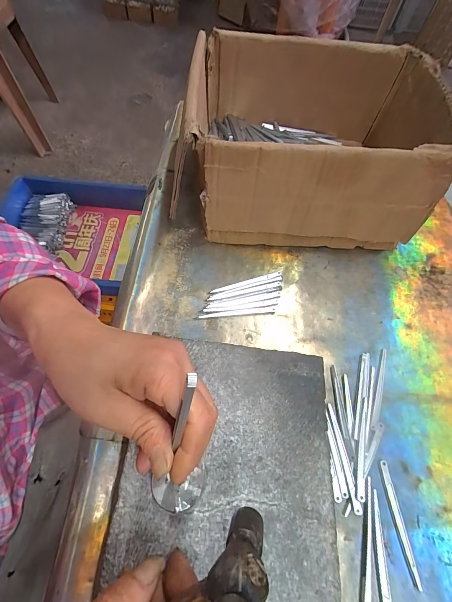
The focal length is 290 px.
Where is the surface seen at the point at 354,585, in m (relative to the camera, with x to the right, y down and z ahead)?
(0.102, 0.226, 0.231)

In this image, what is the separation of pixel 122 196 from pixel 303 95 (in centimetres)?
47.6

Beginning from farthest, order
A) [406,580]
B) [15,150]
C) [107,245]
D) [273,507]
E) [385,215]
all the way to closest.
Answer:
[15,150], [107,245], [385,215], [406,580], [273,507]

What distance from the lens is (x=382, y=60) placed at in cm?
37.7

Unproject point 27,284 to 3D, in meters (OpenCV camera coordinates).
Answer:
(-0.158, -0.013, 0.231)

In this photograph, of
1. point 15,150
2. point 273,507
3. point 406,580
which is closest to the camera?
point 273,507

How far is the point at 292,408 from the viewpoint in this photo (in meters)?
0.236

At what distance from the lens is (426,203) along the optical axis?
307mm

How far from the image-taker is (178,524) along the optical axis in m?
0.197

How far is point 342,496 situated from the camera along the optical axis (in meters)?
0.254

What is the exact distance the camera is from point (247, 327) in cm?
33.1

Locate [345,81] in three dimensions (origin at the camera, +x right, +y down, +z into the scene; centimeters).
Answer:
(16.4, -30.0, 39.7)

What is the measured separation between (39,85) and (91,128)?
258 mm

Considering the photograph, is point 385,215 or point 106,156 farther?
point 106,156

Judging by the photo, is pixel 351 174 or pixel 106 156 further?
pixel 106 156

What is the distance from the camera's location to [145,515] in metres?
0.198

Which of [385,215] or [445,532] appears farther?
[385,215]

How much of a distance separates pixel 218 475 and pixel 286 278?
232 millimetres

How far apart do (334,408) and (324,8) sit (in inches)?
86.54

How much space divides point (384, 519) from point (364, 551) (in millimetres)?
31

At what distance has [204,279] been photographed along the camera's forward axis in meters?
0.357

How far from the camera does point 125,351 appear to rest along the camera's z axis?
0.558 feet

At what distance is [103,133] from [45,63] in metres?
0.576
